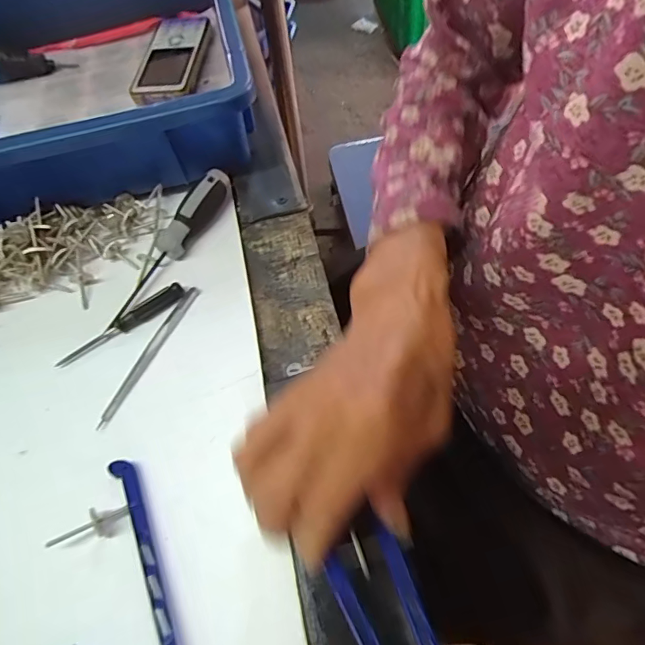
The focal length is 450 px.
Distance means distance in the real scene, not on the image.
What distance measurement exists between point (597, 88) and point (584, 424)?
0.504 ft

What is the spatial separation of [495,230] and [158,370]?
8.41 inches

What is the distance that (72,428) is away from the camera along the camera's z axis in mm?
273

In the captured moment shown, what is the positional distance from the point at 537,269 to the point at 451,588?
8.63 inches

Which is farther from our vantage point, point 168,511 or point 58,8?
point 58,8

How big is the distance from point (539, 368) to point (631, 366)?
5.6 cm

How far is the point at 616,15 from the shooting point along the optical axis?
0.15m

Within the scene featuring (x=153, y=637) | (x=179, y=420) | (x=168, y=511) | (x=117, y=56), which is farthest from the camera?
(x=117, y=56)

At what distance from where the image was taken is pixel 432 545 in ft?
1.06

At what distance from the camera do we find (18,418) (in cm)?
28.3

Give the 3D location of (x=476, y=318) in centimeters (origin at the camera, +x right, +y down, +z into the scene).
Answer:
(9.2, -0.2, 27.3)

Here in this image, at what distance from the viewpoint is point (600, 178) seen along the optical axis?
168 mm

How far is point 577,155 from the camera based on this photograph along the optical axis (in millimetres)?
167

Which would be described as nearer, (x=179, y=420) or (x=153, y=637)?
(x=153, y=637)

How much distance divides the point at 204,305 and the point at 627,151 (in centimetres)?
24.9

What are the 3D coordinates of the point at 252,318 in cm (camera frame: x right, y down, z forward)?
(-4.7, -0.2, 30.5)

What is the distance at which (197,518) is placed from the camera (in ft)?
0.78

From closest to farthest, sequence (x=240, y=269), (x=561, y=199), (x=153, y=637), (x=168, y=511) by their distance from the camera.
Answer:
(x=561, y=199) < (x=153, y=637) < (x=168, y=511) < (x=240, y=269)

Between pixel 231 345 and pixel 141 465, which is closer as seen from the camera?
pixel 141 465

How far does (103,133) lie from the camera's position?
1.014ft

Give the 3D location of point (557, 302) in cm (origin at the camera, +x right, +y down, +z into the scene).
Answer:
(11.6, -1.0, 22.4)

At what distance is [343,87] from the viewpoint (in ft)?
5.34

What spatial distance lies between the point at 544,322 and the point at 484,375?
5.7 cm
